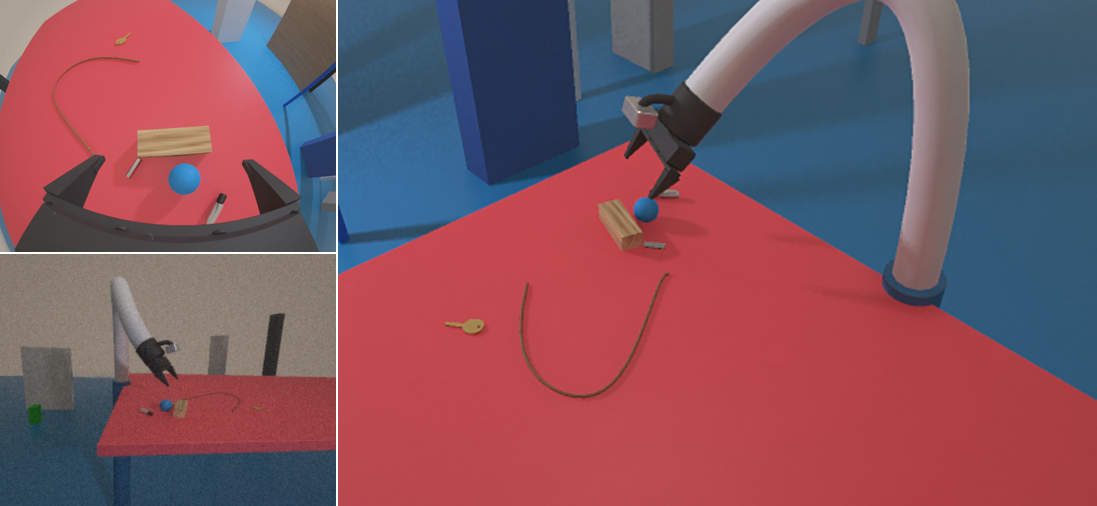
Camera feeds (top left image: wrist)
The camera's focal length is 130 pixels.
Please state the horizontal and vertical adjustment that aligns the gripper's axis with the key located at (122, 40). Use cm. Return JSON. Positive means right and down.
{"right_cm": -13.0, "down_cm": -14.4}
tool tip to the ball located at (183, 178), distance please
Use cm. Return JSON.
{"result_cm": 5.8}
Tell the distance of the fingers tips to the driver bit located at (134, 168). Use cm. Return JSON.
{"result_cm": 10.1}
